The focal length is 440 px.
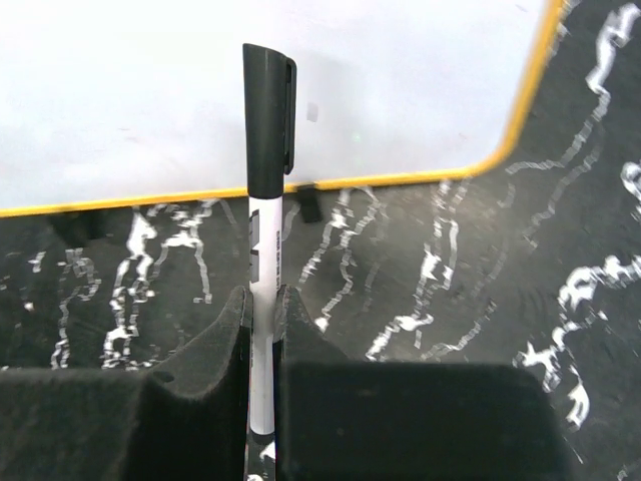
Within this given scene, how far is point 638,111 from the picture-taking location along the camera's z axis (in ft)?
0.890

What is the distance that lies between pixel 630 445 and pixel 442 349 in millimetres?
128

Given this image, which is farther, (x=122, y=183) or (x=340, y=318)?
(x=340, y=318)

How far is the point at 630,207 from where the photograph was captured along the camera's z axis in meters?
0.274

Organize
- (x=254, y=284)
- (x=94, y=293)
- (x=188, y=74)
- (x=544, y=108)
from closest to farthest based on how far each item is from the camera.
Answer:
(x=254, y=284) < (x=188, y=74) < (x=544, y=108) < (x=94, y=293)

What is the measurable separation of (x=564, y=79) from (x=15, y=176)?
1.089 feet

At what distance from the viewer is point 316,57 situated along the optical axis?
0.177 meters

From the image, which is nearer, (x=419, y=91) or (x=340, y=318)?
(x=419, y=91)

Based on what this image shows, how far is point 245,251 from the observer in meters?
0.293

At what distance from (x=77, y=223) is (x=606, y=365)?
1.196ft

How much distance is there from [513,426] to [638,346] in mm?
310

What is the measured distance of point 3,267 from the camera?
0.307 metres

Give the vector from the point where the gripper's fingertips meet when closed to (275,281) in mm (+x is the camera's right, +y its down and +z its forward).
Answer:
(4, -7, -13)

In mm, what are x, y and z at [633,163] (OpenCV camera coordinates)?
(188, -46, 273)

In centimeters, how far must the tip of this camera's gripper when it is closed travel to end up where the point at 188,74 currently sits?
10.2

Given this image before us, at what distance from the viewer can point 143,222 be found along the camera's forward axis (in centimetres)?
29.7

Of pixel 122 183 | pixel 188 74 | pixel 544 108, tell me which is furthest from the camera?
pixel 544 108

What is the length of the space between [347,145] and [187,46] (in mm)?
89

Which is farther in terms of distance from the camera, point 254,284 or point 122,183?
point 122,183

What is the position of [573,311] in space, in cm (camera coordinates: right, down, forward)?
(15.7, 4.4, 27.9)

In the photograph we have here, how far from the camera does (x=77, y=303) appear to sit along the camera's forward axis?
30.4cm

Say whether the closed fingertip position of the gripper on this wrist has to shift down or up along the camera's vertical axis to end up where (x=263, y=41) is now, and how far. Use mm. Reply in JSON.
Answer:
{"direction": "up", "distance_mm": 97}

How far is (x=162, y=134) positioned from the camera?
0.208m

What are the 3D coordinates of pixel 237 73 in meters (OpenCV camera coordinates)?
(-0.035, -0.070, 0.181)

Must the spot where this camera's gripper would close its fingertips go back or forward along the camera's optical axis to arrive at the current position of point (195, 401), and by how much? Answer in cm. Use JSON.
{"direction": "back", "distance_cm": 10.4}

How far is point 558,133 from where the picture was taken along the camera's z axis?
275mm
